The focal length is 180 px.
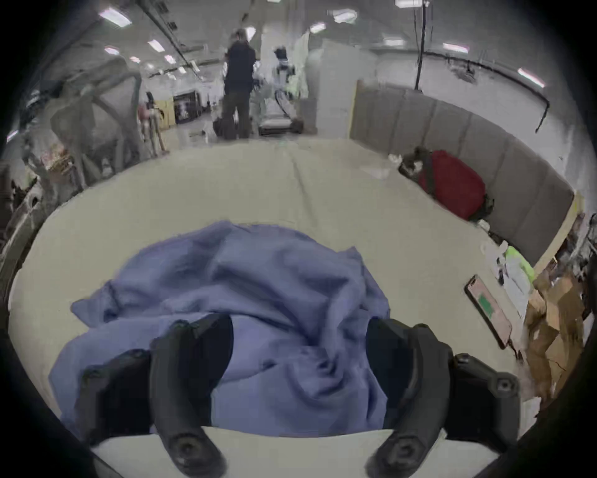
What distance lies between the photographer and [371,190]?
0.436 meters

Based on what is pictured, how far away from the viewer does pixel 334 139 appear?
0.845 metres

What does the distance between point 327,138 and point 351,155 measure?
0.312 metres

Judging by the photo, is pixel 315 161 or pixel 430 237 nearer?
pixel 430 237

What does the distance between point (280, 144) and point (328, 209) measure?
0.513 meters

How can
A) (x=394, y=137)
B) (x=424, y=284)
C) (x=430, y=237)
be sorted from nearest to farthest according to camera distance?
(x=424, y=284) → (x=430, y=237) → (x=394, y=137)

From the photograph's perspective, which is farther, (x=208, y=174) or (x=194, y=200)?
(x=208, y=174)

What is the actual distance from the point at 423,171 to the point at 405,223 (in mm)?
287

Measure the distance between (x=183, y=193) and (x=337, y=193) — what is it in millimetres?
377

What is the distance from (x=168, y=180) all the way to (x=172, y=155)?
1.071 feet

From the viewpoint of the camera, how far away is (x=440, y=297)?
21.8 centimetres

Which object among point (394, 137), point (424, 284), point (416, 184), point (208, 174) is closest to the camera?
point (424, 284)

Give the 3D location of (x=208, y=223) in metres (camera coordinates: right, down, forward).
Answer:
(-0.163, -0.028, 0.293)

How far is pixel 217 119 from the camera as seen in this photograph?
2.583 m

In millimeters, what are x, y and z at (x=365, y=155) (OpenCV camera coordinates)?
(292, -368, 686)

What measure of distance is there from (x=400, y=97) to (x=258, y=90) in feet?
9.313

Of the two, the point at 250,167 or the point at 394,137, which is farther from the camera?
the point at 394,137

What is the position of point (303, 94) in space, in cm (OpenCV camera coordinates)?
(7.9, -260.6, 249.8)

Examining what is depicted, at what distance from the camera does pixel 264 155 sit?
0.571 metres

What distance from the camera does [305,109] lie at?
2.721m

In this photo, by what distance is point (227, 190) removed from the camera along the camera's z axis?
38.1cm

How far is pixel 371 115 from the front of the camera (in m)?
0.710

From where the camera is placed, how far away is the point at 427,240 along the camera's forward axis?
316 mm
